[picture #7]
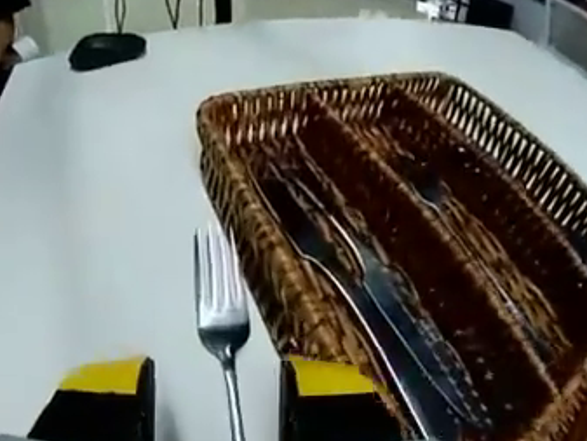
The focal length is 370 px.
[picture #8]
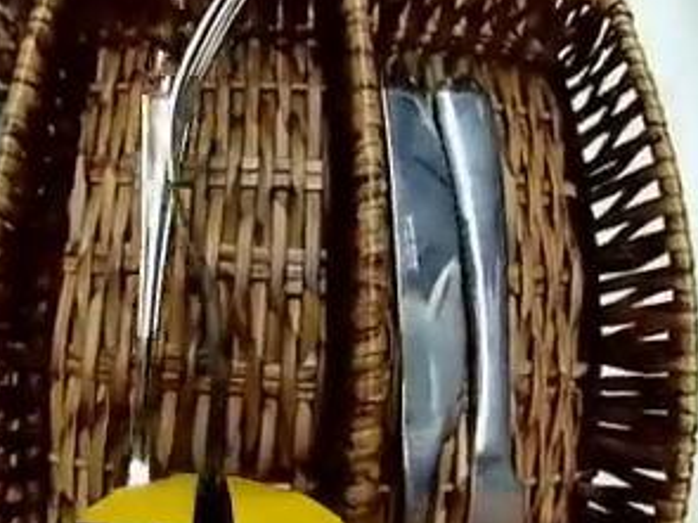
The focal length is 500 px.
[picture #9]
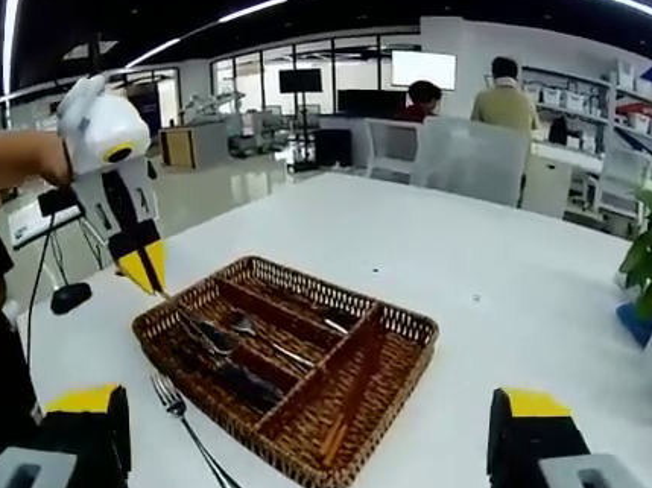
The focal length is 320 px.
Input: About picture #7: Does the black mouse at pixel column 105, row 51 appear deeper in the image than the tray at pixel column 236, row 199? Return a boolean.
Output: true
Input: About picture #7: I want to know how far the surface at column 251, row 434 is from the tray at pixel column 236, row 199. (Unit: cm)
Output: Just about 11.2 cm.
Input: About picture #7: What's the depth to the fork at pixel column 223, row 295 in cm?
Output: I'd say 18.0 cm.
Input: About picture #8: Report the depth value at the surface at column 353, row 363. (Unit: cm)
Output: The surface at column 353, row 363 sits about 9.8 cm away.
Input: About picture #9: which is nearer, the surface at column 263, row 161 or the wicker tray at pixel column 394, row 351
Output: That would be the wicker tray at pixel column 394, row 351.
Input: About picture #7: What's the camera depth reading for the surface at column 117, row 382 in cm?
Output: The camera is 8.7 cm from the surface at column 117, row 382.
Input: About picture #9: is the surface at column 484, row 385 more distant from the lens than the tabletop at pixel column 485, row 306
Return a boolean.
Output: false
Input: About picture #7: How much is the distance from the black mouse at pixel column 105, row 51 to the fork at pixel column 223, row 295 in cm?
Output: Estimated: 35.2 cm.
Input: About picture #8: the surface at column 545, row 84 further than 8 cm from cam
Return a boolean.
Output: true
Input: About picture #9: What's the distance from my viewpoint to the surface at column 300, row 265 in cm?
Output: The surface at column 300, row 265 sits about 63.4 cm away.
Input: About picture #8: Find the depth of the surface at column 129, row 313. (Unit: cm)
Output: Estimated at 12.8 cm.
